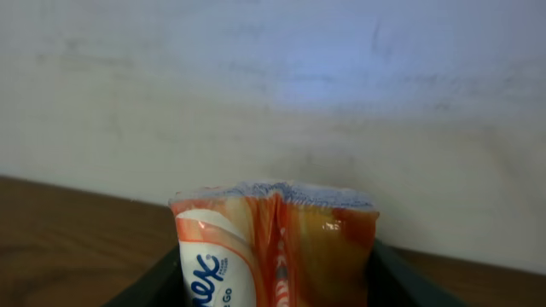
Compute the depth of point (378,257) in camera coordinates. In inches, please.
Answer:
approx. 2.9 in
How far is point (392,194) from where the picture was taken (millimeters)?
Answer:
approx. 205 mm
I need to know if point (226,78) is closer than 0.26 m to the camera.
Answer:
yes
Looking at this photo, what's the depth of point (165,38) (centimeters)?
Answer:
approx. 18.1 cm
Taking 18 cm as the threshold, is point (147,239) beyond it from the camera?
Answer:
yes
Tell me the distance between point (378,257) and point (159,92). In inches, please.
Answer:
approx. 7.3 in
